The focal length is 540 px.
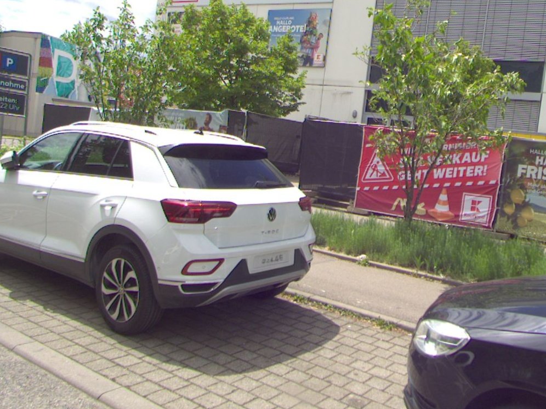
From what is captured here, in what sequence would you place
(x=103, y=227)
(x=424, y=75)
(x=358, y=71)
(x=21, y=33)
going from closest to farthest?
(x=103, y=227) < (x=424, y=75) < (x=358, y=71) < (x=21, y=33)

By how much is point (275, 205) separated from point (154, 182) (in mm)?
947

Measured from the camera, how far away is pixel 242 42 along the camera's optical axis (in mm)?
18804

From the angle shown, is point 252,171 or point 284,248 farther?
point 252,171

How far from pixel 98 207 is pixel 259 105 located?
51.4ft

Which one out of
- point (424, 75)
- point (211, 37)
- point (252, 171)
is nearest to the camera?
point (252, 171)

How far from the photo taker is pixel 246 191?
4.48m

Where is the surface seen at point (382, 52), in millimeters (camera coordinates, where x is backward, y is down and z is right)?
(-6784, -1893, 1411)

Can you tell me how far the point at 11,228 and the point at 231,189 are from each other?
2.43 meters

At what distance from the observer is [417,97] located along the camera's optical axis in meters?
6.89

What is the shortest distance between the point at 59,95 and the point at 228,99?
152 feet

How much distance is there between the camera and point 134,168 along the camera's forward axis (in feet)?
14.6

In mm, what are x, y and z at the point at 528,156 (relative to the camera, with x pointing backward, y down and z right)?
(-10627, -942, 5298)

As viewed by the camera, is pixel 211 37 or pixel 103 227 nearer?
pixel 103 227

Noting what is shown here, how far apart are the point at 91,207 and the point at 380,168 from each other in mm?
9288

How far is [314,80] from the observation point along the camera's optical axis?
24.3 meters

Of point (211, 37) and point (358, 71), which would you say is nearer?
point (211, 37)

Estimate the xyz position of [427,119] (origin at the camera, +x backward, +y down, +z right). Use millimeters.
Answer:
(-8121, -1274, 2393)

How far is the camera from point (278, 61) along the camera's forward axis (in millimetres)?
18477

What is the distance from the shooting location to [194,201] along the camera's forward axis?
162 inches

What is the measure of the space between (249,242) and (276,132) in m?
14.7

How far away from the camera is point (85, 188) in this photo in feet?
15.5

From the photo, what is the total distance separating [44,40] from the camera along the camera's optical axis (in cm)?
5774
